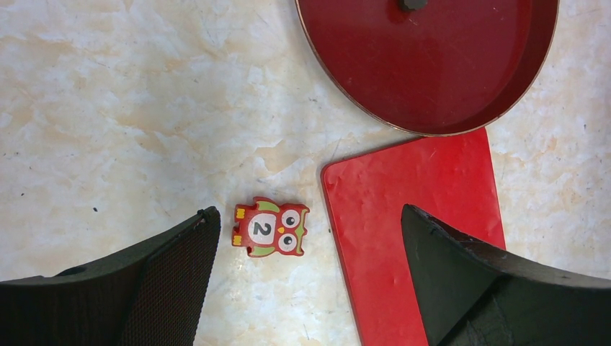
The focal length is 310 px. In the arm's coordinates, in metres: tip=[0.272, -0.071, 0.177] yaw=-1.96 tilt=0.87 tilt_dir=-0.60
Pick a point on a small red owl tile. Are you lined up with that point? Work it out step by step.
Small red owl tile: at (270, 231)
Where the gripper would land if lowered straight down: (269, 188)
Offset right in the image ≈ 0.000 m
Offset up in the image ≈ -0.039 m
Image right, in the arm's axes = (cos(yaw), sin(yaw)) = (cos(-1.96), sin(-1.96)) = (-0.379, -0.925)
Image up, in the arm's axes = (-sin(yaw), cos(yaw)) = (0.925, -0.379)
Move = offset right * image right + offset up * image up = 0.000 * (-0.379, -0.925) + (-0.039) * (0.925, -0.379) = (-0.036, 0.015) m
New position = tip + move = (0.272, -0.071) + (-0.036, 0.015) = (0.236, -0.056) m
Length of the move = sqrt((-0.036)^2 + 0.015^2) = 0.039 m
Lined up (within 0.02 m)? 0.039 >= 0.02, so no
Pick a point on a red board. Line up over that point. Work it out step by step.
Red board: at (429, 173)
Where the gripper would land if lowered straight down: (269, 188)
Offset right in the image ≈ 0.176 m
Offset up in the image ≈ 0.015 m
Image right, in the arm's axes = (cos(yaw), sin(yaw)) = (cos(-1.96), sin(-1.96)) = (-0.379, -0.925)
Image up, in the arm's axes = (-sin(yaw), cos(yaw)) = (0.925, -0.379)
Move = offset right * image right + offset up * image up = 0.176 * (-0.379, -0.925) + 0.015 * (0.925, -0.379) = (-0.053, -0.168) m
New position = tip + move = (0.272, -0.071) + (-0.053, -0.168) = (0.219, -0.239) m
Length of the move = sqrt((-0.053)^2 + (-0.168)^2) = 0.176 m
Lined up before moving (within 0.02 m)? 0.176 >= 0.02, so no
